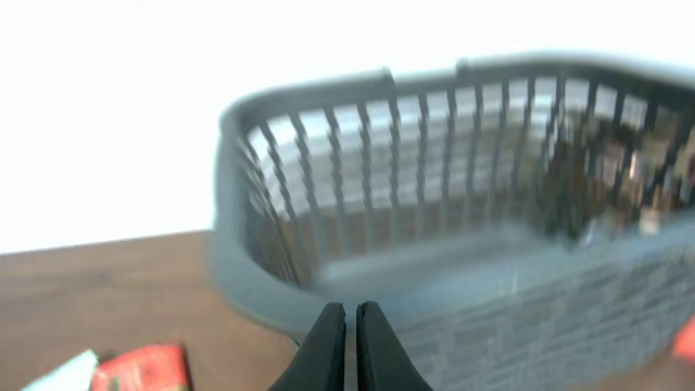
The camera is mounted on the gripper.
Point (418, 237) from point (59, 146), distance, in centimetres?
53.3 centimetres
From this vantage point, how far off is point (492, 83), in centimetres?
40.1 centimetres
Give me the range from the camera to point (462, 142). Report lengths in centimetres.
43.3 centimetres
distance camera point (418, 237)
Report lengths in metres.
0.480 metres
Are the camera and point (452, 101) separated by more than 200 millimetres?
yes
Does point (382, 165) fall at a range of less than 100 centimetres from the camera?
yes
